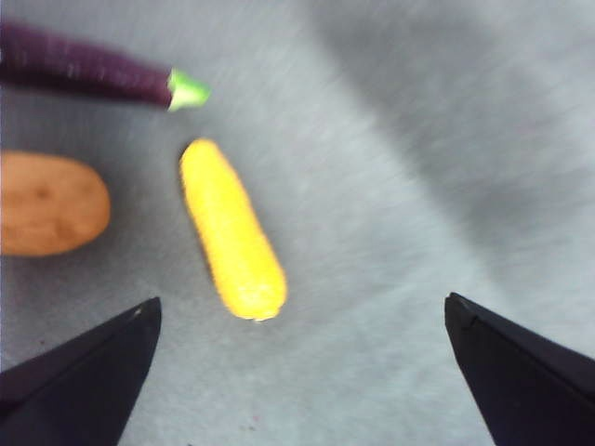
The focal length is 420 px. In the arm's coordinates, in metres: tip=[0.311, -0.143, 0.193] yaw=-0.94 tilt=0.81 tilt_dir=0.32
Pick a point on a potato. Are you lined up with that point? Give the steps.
Potato: pixel (54, 197)
Where the gripper would land if lowered straight down: (227, 359)
Error right in the picture ≈ -0.109 m
Error up in the picture ≈ 0.080 m
Picture right, in the arm's axes = (cos(yaw), sin(yaw)) = (cos(-0.94), sin(-0.94)) = (0.590, -0.808)
Picture up, in the arm's axes = (-sin(yaw), cos(yaw)) = (0.808, 0.590)
Move = error right × picture right + error up × picture up = -0.109 × (0.590, -0.808) + 0.080 × (0.808, 0.590) = (0.000, 0.135) m
New position = tip + move = (0.311, -0.143) + (0.000, 0.135) = (0.311, -0.008) m
Distance to move = √(0.000² + 0.135²) = 0.135 m
Lined up (within 0.02 m)? 0.135 ≥ 0.02, so no
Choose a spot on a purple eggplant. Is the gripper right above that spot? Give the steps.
Purple eggplant: pixel (38, 59)
Where the gripper would land if lowered straight down: (227, 359)
Error right in the picture ≈ -0.143 m
Error up in the picture ≈ 0.185 m
Picture right, in the arm's axes = (cos(yaw), sin(yaw)) = (cos(-0.94), sin(-0.94)) = (0.590, -0.808)
Picture up, in the arm's axes = (-sin(yaw), cos(yaw)) = (0.808, 0.590)
Move = error right × picture right + error up × picture up = -0.143 × (0.590, -0.808) + 0.185 × (0.808, 0.590) = (0.065, 0.225) m
New position = tip + move = (0.311, -0.143) + (0.065, 0.225) = (0.376, 0.082) m
Distance to move = √(0.065² + 0.225²) = 0.234 m
Lined up (within 0.02 m)? 0.234 ≥ 0.02, so no
